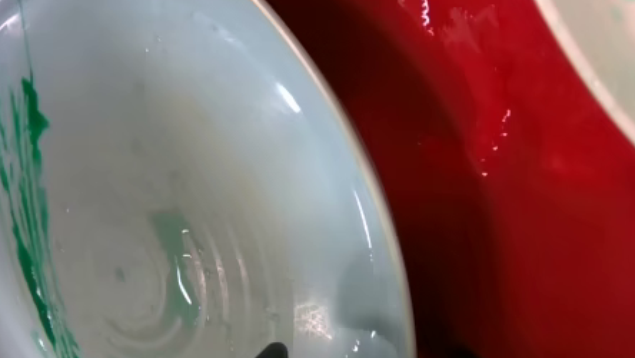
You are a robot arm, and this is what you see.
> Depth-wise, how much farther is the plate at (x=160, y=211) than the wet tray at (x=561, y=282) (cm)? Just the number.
4.0
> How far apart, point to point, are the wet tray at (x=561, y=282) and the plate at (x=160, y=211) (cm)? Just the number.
9.6
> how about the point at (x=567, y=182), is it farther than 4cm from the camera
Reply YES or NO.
YES.
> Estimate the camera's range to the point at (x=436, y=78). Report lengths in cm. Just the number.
8.8
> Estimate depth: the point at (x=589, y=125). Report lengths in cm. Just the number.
7.6
